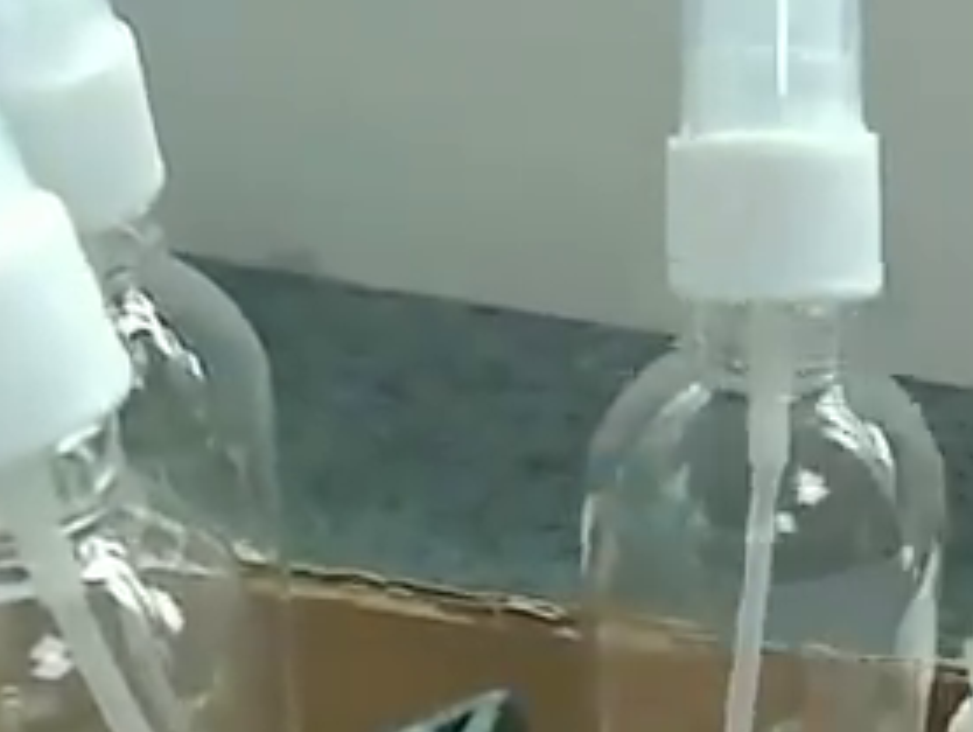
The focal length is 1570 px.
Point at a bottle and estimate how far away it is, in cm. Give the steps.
Pixel: (761, 534)
Opposite edges: (628, 386), (914, 409)
Size in the image = √((914 - 628)² + (409 - 386)²) = 287 px
True size ≈ 3.0 cm
Distance = focal length · true size / size in the image = 1570 · 3.0 / 287 = 16.4 cm
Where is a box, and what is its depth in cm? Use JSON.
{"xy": [390, 649], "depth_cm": 22.9}
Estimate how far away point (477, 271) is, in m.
0.40
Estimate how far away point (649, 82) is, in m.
0.36
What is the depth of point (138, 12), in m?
0.38
